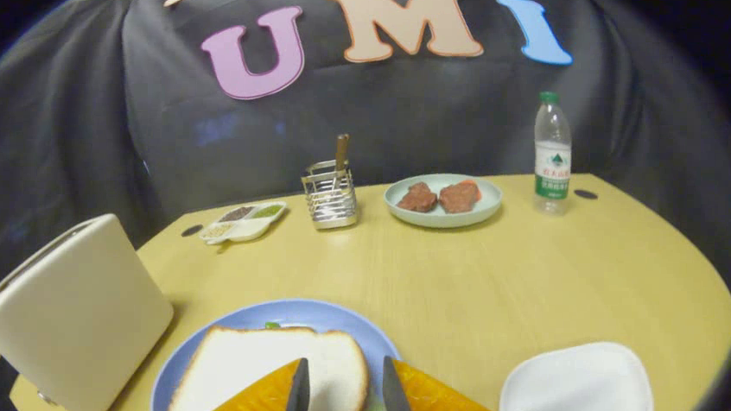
The estimated depth of the spot at pixel column 524, row 135 from the camera is 0.675 m.
The camera sees the spot at pixel column 454, row 283 at a depth of 0.284 m.
The spot at pixel column 454, row 227 has a depth from the camera of 0.403 m.
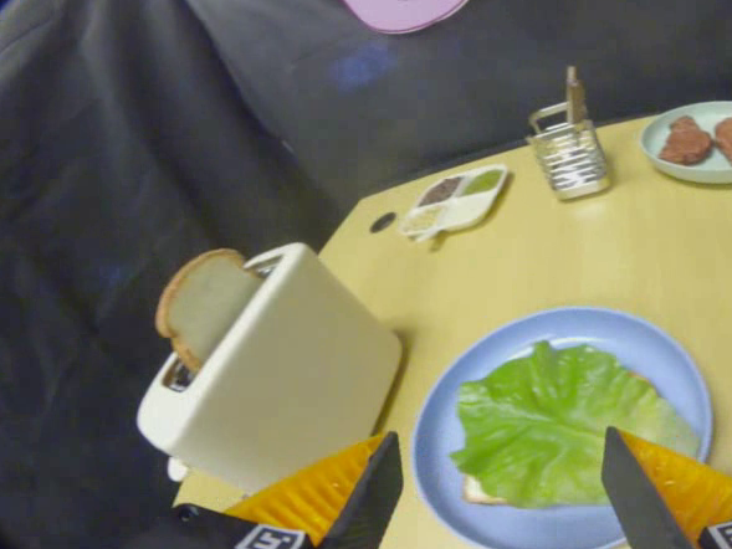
The estimated depth of the spot at pixel column 233, row 399 from the camera is 0.260 m.
The camera sees the spot at pixel column 178, row 421 at a depth of 0.234 m.
The spot at pixel column 674, row 359 has a depth from the camera of 0.198 m.
